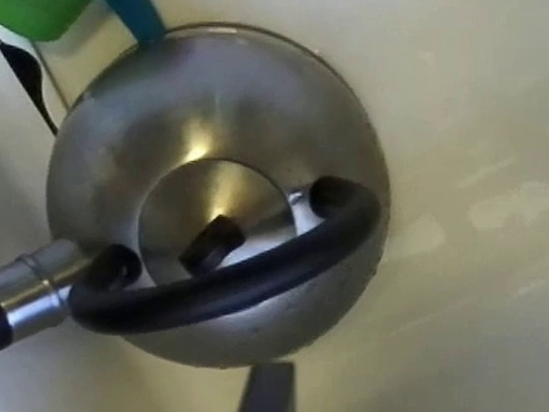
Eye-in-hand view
Q: how about the spot at pixel column 447, row 180, is it farther than 44 cm from the camera
Answer yes or no.
A: yes
Q: camera to the spot at pixel column 167, row 25 distance pls
In centimetres, please. Digits only.
A: 56.1
Q: From the camera, how far is the spot at pixel column 502, row 149 in centimetres? Digits only.
A: 56.4
Q: Quick one: how much further out is the spot at pixel column 540, row 392 than the spot at pixel column 238, row 88 in centimetres? Digits only.
A: 7.5
